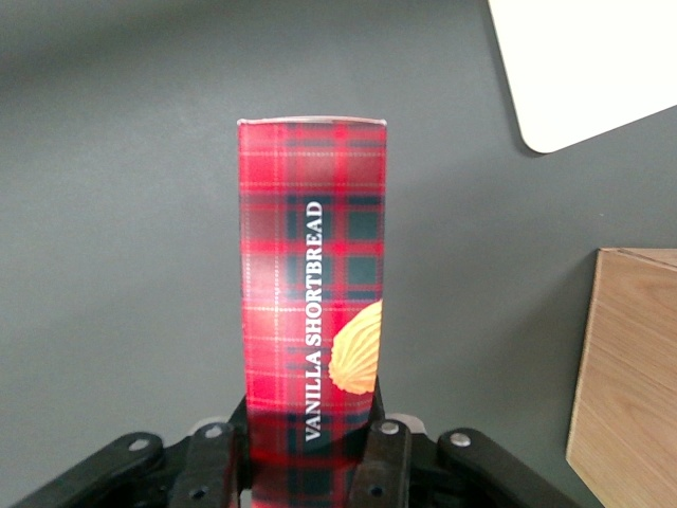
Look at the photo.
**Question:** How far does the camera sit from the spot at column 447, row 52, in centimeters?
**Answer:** 50.1 centimeters

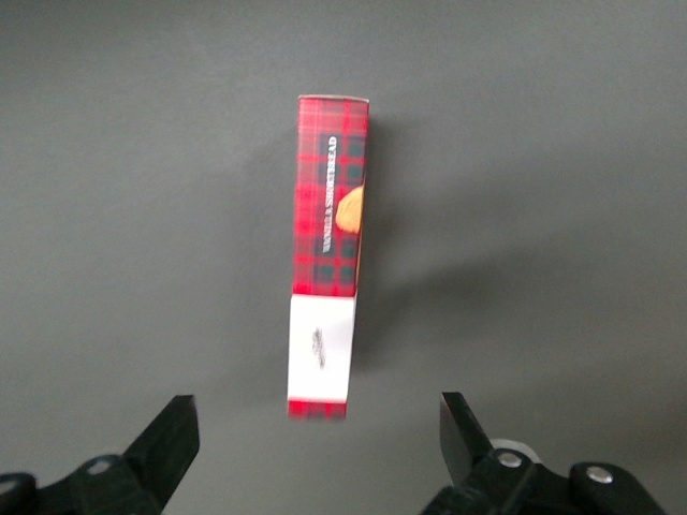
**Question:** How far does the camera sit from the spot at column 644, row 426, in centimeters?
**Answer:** 39.4 centimeters

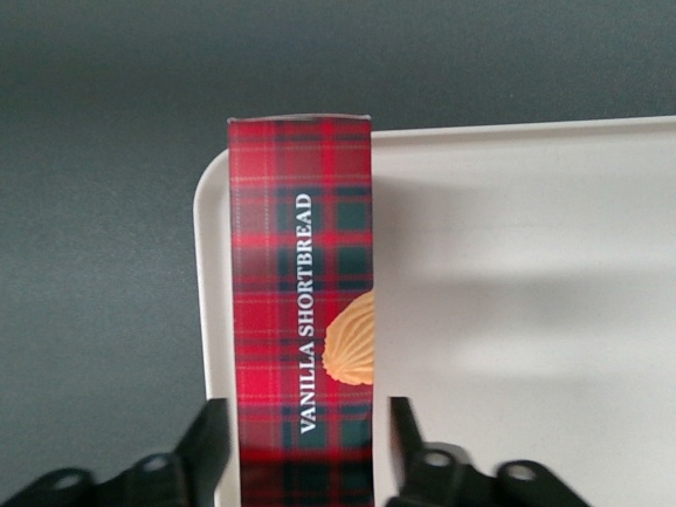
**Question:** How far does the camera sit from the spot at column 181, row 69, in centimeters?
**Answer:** 22.4 centimeters

